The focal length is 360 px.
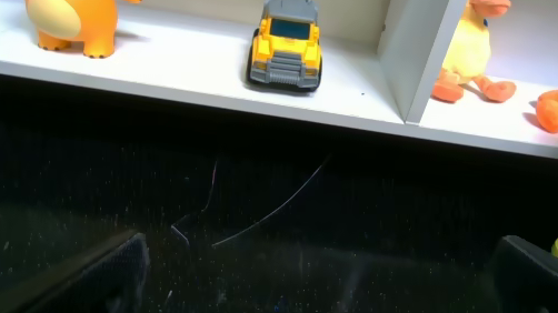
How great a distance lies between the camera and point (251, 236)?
0.972 ft

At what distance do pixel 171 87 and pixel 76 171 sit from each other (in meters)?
0.123

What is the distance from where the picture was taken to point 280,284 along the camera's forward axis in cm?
26.3

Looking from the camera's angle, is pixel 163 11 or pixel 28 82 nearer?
pixel 28 82

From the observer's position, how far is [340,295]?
0.261 metres

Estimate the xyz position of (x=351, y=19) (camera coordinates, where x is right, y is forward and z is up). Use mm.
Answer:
(93, 451, 176)

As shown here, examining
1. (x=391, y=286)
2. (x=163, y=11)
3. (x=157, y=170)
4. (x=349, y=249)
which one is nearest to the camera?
(x=391, y=286)

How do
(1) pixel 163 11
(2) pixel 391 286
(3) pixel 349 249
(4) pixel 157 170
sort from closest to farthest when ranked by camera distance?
(2) pixel 391 286
(3) pixel 349 249
(4) pixel 157 170
(1) pixel 163 11

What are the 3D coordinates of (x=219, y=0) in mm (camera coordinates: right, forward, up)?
(-74, 453, 197)

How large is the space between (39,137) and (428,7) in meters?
0.383

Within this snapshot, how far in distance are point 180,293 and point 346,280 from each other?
4.71 inches

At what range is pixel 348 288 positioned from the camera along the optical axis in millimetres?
267

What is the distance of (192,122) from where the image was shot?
1.383 feet

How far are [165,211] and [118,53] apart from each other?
0.152m

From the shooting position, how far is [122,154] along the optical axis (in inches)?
14.19

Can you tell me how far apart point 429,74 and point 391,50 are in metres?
0.112

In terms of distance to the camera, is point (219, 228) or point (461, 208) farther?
point (461, 208)

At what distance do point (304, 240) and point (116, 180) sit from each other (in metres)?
0.176

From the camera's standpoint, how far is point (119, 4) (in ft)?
1.491

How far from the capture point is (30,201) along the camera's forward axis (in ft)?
0.985

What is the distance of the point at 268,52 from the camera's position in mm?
300

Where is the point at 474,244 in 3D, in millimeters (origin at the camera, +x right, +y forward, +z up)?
(178, 318, -81)
